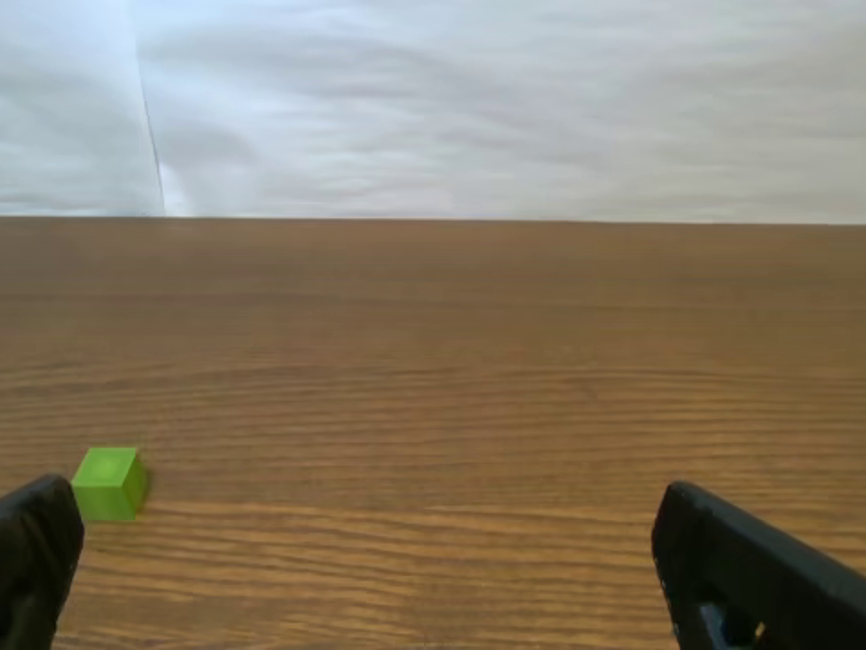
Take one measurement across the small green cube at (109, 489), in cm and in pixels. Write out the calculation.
Actual size ≈ 3.5 cm
Opposite edges: (109, 448), (109, 519)
Size in the image = 519 - 448 = 71 px
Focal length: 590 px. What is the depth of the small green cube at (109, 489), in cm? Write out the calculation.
Depth = focal length · actual size / size in the image = 590 · 3.5 / 71 = 29.1 cm
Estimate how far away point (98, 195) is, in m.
0.632
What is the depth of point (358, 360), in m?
0.421
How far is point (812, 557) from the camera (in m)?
0.073
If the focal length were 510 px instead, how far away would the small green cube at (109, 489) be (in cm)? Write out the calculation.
Depth = focal length · actual size / size in the image = 510 · 3.5 / 71 = 25.1 cm
